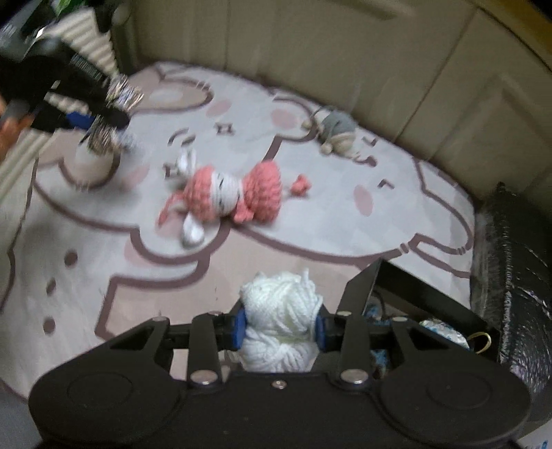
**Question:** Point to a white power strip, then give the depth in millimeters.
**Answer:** No white power strip in view

**Question:** What distance separates the mat at (328, 221) from pixel (64, 278)? Answer in millimeters. Number only.
**Answer:** 325

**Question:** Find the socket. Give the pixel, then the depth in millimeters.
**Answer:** Not in frame

**Question:** Find the black open box and give the pixel.
**Answer:** (431, 311)

**Question:** Which has the larger distance to the camera, pixel (311, 275) or pixel (301, 110)?
**Answer:** pixel (301, 110)

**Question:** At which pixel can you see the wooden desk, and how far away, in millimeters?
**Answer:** Wooden desk not found

